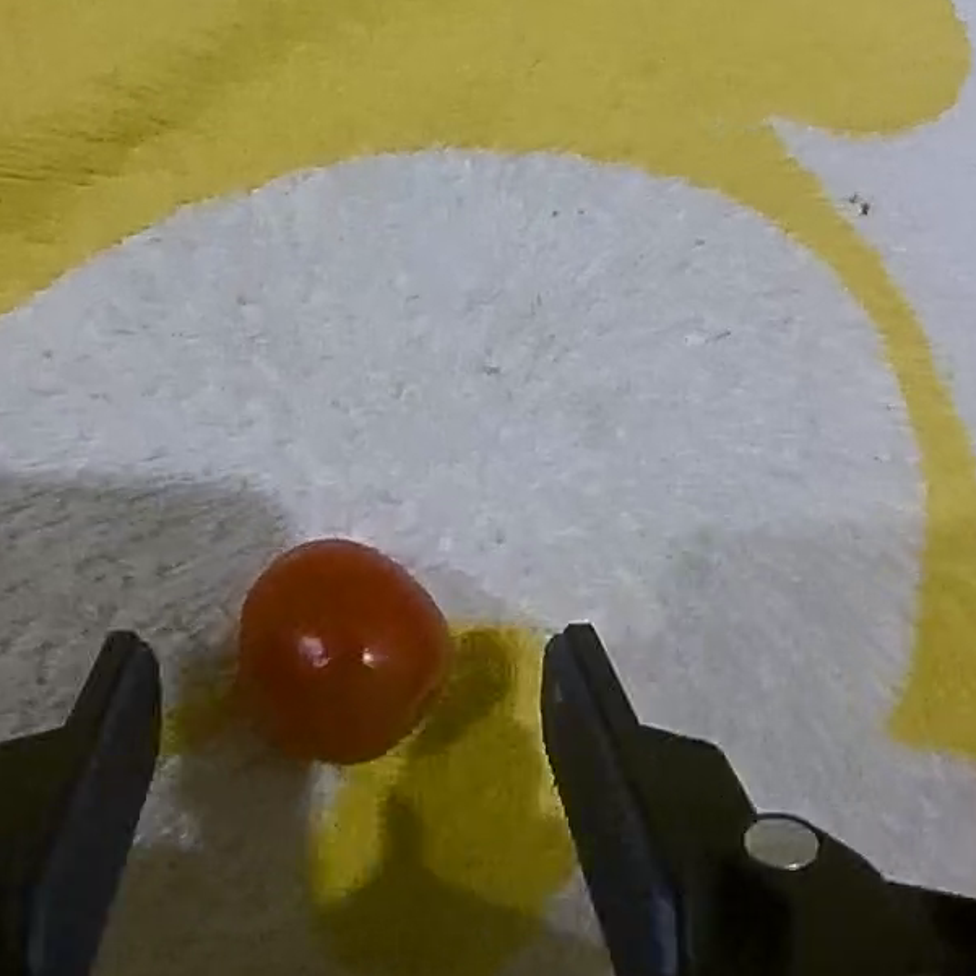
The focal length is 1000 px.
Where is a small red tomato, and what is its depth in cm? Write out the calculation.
Location: (346, 648)
Opposite edges: (259, 576), (412, 729)
Size in pixels = sqrt((412 - 259)^2 + (729 - 576)^2) = 216 px
Real size ≈ 2.7 cm
Distance = focal length * real size / size in pixels = 1000 * 2.7 / 216 = 12.5 cm
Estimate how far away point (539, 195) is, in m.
0.168
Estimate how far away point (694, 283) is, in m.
0.168
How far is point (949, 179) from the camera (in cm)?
19.0
